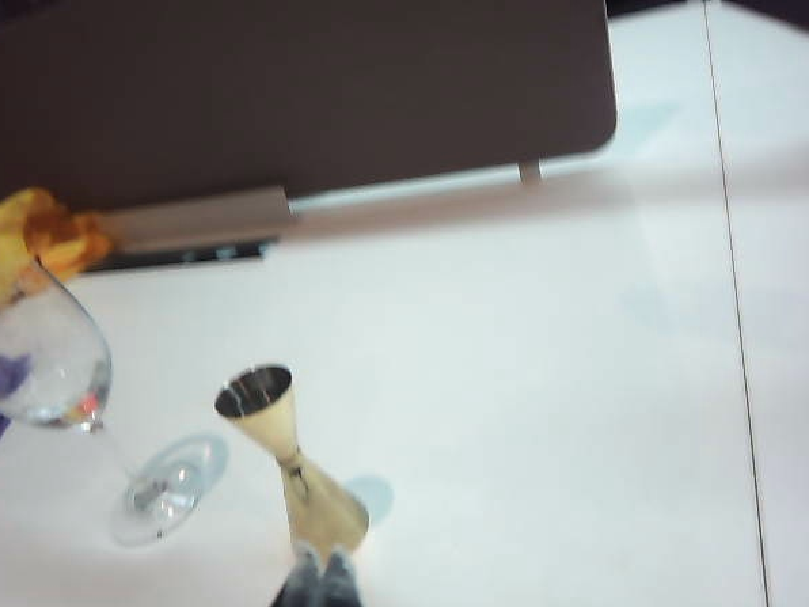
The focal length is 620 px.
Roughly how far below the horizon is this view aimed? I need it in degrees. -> 31 deg
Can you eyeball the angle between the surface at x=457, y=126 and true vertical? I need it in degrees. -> 2 deg
